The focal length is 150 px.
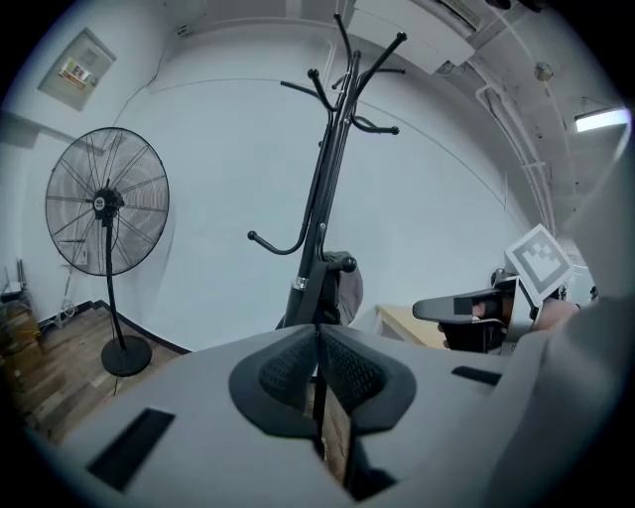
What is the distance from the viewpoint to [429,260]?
40.80 inches

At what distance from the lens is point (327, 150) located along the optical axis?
0.954ft

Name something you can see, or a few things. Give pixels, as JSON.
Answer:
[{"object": "standing fan", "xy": [104, 203]}]

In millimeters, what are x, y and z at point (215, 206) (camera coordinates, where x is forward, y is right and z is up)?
(786, -622, 281)

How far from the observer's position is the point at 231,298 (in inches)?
33.39

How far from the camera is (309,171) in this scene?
84.9cm

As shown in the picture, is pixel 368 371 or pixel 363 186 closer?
pixel 368 371

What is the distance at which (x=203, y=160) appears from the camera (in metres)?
0.745

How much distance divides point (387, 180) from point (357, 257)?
589 millimetres

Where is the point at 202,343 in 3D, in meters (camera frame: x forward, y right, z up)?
(0.861, -0.868, -0.684)

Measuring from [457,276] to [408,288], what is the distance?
0.684 meters

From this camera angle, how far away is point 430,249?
1.033 m

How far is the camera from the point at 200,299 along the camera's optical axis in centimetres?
82.5

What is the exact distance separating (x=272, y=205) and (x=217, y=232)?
0.372 metres

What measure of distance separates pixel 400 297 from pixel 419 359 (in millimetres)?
1138

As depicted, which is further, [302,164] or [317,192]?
[302,164]

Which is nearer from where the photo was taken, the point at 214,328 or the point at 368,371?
the point at 368,371

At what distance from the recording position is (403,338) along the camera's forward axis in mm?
688
